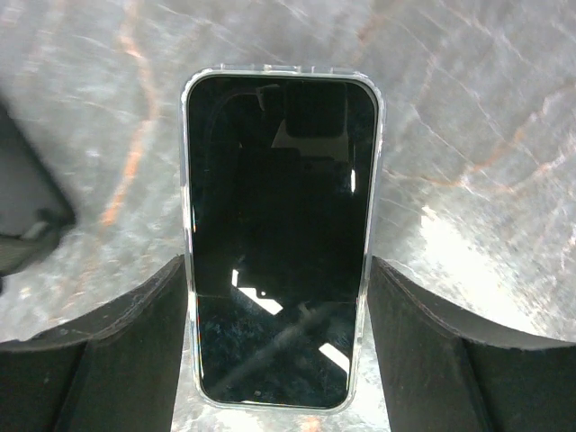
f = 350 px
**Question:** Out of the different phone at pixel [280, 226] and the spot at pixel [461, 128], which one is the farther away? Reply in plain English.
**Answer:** Comparing the different phone at pixel [280, 226] with the spot at pixel [461, 128], the object at greater depth is the spot at pixel [461, 128].

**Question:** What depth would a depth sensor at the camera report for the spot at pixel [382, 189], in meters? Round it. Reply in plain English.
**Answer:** The depth at the spot at pixel [382, 189] is 0.17 m.

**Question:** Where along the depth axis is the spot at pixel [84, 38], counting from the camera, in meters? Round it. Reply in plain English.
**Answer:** The z-distance from the camera to the spot at pixel [84, 38] is 0.19 m.

